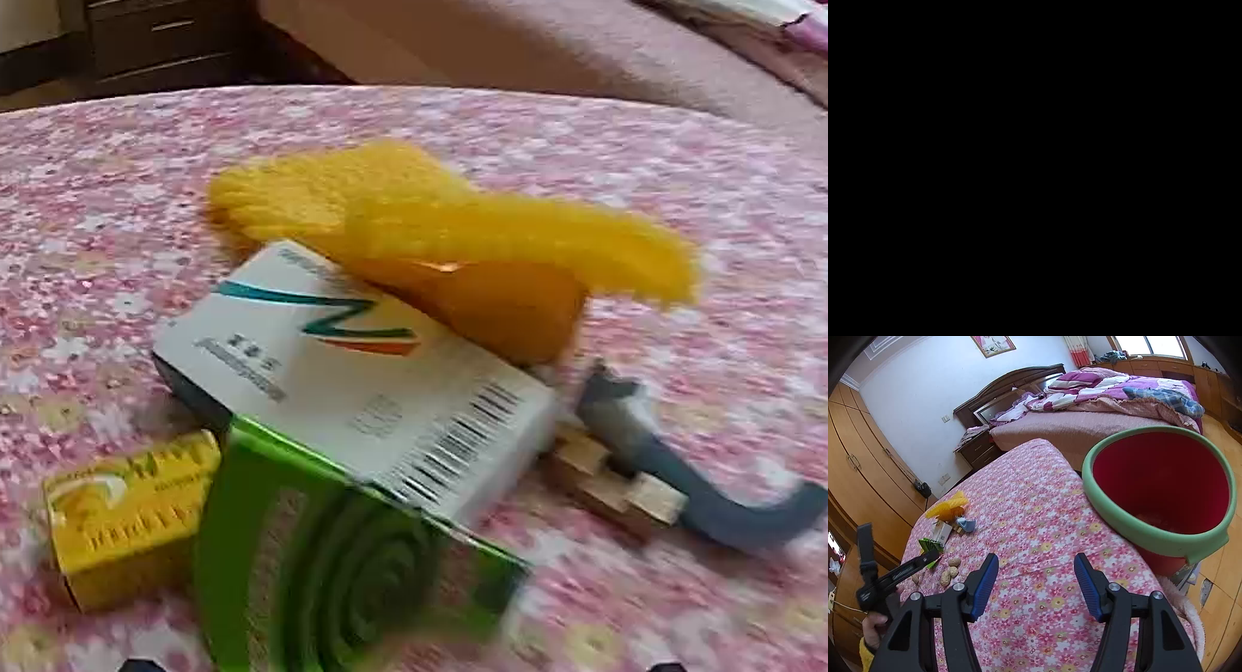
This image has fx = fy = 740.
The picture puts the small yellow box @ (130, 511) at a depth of 6 inches.
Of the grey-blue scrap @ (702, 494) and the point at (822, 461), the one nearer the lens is the grey-blue scrap @ (702, 494).
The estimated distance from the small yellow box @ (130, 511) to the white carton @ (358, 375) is 2 inches.
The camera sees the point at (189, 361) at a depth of 7 inches.
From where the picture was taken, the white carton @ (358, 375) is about 7 inches away.
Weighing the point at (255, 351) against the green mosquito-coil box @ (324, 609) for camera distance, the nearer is the green mosquito-coil box @ (324, 609).
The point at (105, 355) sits 8 inches from the camera.
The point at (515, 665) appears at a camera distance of 6 inches.
